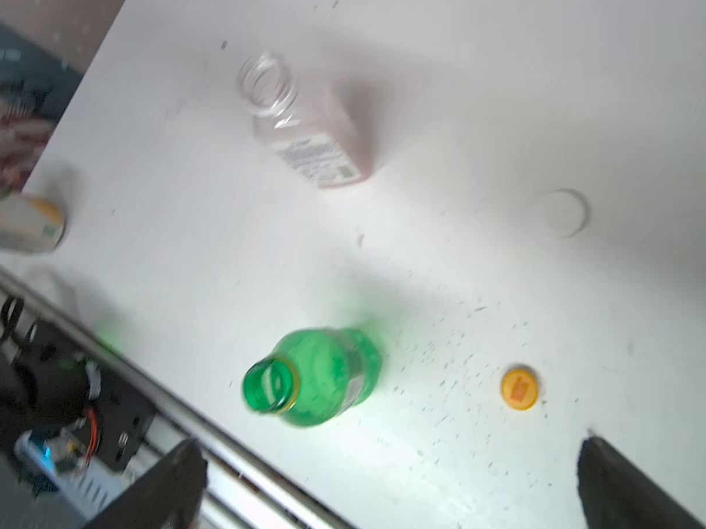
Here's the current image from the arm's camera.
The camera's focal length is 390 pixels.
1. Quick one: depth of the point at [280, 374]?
235 millimeters.
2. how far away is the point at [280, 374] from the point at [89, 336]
362 millimeters.
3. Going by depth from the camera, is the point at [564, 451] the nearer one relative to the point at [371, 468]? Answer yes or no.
Yes.
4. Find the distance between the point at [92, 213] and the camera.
514 millimeters.
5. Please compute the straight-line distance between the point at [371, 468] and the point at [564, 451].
163 millimeters.
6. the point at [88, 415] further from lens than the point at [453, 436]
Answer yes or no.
Yes.
